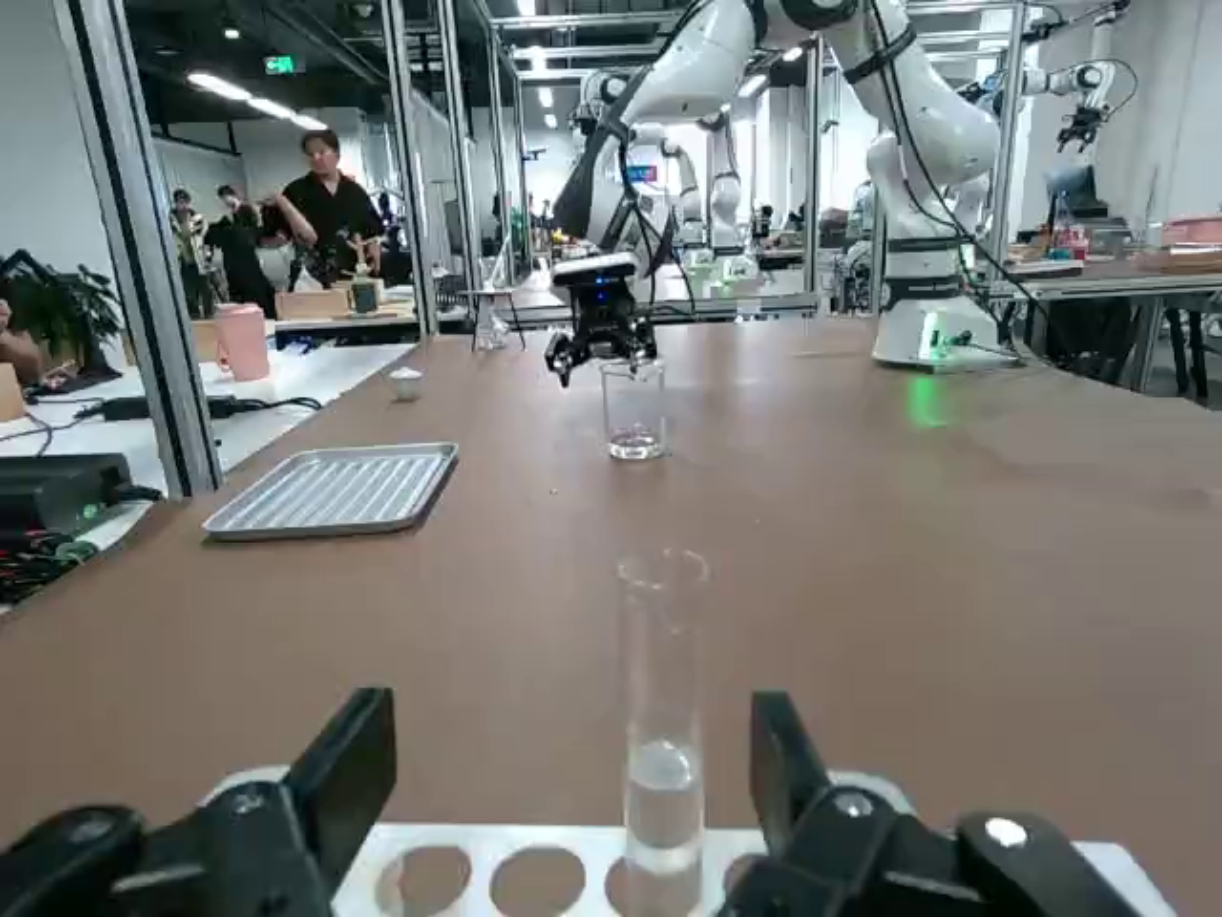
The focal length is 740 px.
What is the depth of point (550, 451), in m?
0.866
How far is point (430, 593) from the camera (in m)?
0.537
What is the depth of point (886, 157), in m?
1.211
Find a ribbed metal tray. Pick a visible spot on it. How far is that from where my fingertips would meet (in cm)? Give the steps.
Where the fingertips would meet: pixel (575, 709), depth ~ 15.6 cm
Ribbed metal tray: pixel (375, 488), depth ~ 76.0 cm
Forward = object depth - fingertip depth = 76.0 - 15.6 = 60.4 cm
Right of the fingertips ~ -23.7 cm
Down from the fingertips ~ -3.1 cm
Total distance = sqrt(forward**2 + right**2 + down**2) = sqrt(60.4**2 + (-23.7)**2 + (-3.1)**2) = 65.0 cm
